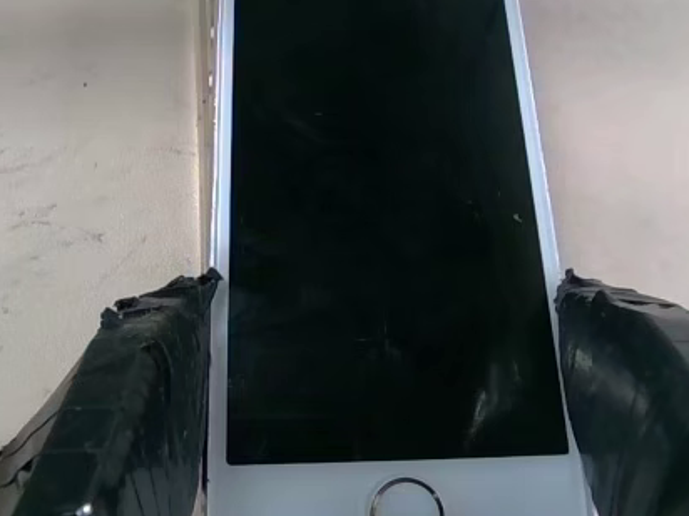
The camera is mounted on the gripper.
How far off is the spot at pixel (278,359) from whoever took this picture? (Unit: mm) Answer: 99
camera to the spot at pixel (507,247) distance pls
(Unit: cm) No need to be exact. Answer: 11
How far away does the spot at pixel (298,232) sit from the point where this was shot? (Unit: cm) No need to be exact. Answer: 11
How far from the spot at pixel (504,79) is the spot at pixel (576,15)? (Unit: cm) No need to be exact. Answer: 4
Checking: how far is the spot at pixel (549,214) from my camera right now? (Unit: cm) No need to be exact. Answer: 11
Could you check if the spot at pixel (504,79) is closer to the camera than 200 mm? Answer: Yes.
